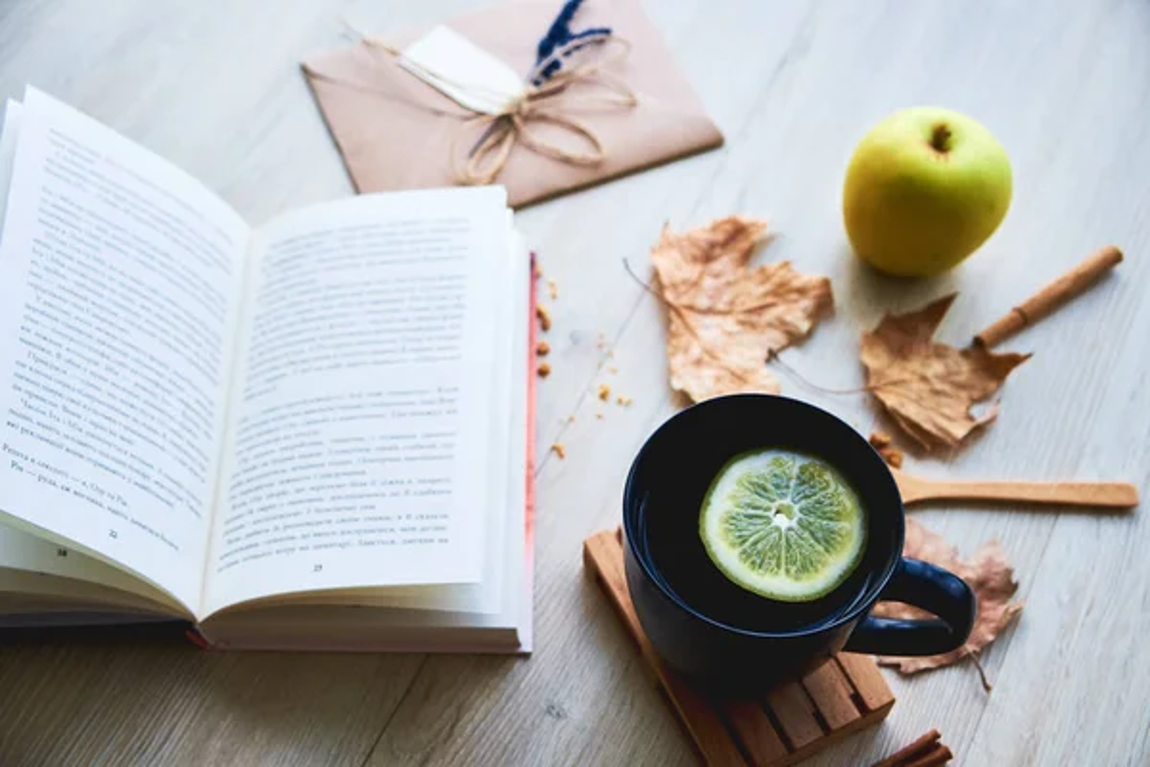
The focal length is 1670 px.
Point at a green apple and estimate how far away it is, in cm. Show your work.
Location: (924, 190)
Edge pixels: (861, 257), (986, 129)
Span in pixels = sqrt((986 - 861)^2 + (257 - 129)^2) = 179 px
Real span ≈ 7.4 cm
Distance from the camera = focal length * real span / span in pixels = 1670 * 7.4 / 179 = 69.0 cm
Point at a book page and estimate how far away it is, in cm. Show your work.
Location: (363, 399)
Edge pixels: (313, 587), (420, 192)
Span in pixels = sqrt((420 - 313)^2 + (587 - 192)^2) = 409 px
Real span ≈ 16.1 cm
Distance from the camera = focal length * real span / span in pixels = 1670 * 16.1 / 409 = 65.7 cm
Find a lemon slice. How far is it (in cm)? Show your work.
Location: (782, 526)
Edge pixels: (708, 493), (861, 557)
Span in pixels = sqrt((861 - 708)^2 + (557 - 493)^2) = 166 px
Real span ≈ 5.7 cm
Distance from the camera = focal length * real span / span in pixels = 1670 * 5.7 / 166 = 57.3 cm
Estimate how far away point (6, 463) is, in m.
0.597
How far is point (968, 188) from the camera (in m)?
0.682
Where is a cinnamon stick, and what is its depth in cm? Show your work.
Location: (1051, 296)
Edge pixels: (980, 344), (1120, 252)
Span in pixels = sqrt((1120 - 980)^2 + (344 - 252)^2) = 168 px
Real span ≈ 7.2 cm
Distance from the camera = focal length * real span / span in pixels = 1670 * 7.2 / 168 = 71.6 cm
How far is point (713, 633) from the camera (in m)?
0.559
